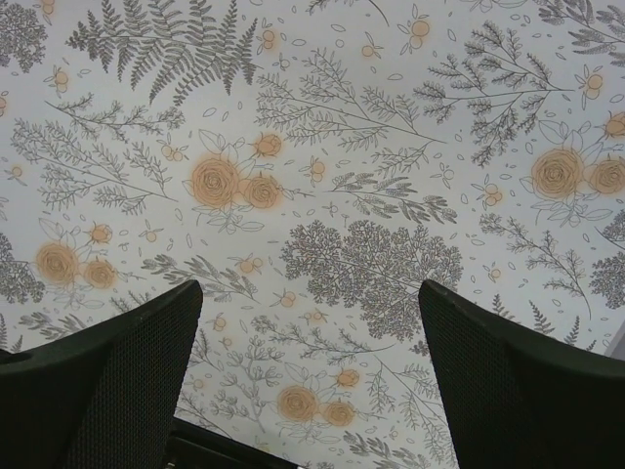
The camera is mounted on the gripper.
Would you say the spot at (x=217, y=144) or the spot at (x=241, y=415) is farther from the camera? Answer: The spot at (x=241, y=415)
The spot at (x=383, y=201) or the spot at (x=559, y=435), farther from camera? Answer: The spot at (x=383, y=201)
Report the depth value at the spot at (x=417, y=319). Roughly is fine. Answer: 34 centimeters
Could you estimate how much farther the spot at (x=238, y=305) is from the camera than the spot at (x=512, y=111)? Roughly is fine. Answer: 5 centimeters
Please determine how far apart the spot at (x=559, y=435) and the spot at (x=512, y=111) are. Roughly is fine. Answer: 29 centimeters
